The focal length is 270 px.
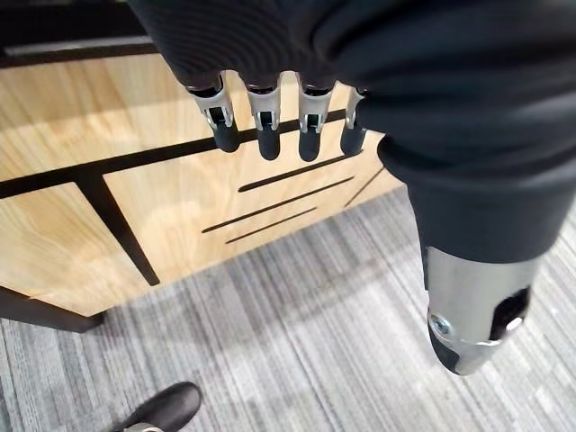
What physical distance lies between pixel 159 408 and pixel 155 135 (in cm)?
52.9

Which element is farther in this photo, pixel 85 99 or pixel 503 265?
pixel 85 99

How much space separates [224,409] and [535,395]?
0.779m

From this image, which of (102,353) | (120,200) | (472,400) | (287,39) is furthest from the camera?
(472,400)

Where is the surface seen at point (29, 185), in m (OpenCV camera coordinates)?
(-0.157, -0.022, 0.161)

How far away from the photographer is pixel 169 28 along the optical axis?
0.209 feet

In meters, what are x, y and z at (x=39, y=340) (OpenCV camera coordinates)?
(-0.463, 0.210, 0.490)

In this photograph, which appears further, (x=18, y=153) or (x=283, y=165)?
(x=283, y=165)

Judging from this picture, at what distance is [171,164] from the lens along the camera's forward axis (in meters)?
0.207

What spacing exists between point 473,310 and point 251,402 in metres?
0.561

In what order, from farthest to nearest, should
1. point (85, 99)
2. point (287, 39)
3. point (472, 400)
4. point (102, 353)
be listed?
point (472, 400), point (102, 353), point (85, 99), point (287, 39)

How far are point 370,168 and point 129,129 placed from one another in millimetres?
408

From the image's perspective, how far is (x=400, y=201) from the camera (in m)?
0.874

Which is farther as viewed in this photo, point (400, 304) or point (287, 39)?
point (400, 304)

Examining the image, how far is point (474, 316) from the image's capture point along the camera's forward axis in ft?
0.339

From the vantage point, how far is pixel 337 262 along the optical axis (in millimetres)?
718

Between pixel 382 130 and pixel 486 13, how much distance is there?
0.030 m

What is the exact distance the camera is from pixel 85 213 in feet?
0.686

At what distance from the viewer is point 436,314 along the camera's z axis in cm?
11.8

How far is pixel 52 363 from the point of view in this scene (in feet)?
1.584

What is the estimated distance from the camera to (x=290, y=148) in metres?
0.280

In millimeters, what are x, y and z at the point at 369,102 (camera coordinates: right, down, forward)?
(18, -30, 67)

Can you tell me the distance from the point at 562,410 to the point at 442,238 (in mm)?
1030
